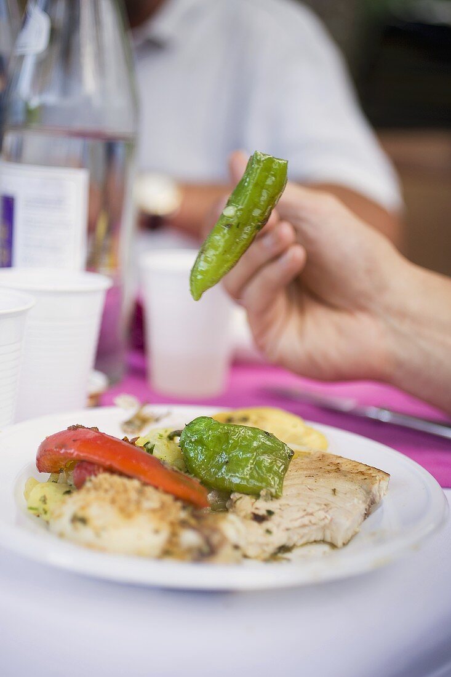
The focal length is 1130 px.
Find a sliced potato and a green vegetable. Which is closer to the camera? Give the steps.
Sliced potato: at (277, 427), depth ≈ 56.8 cm
Green vegetable: at (240, 221), depth ≈ 49.8 cm
Comparison: 49.8 < 56.8
Closer to the camera: green vegetable
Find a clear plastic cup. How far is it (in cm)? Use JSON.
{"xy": [183, 327], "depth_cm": 70.0}
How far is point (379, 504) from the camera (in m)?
0.483
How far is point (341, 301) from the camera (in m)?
0.711
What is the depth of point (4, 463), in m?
0.486
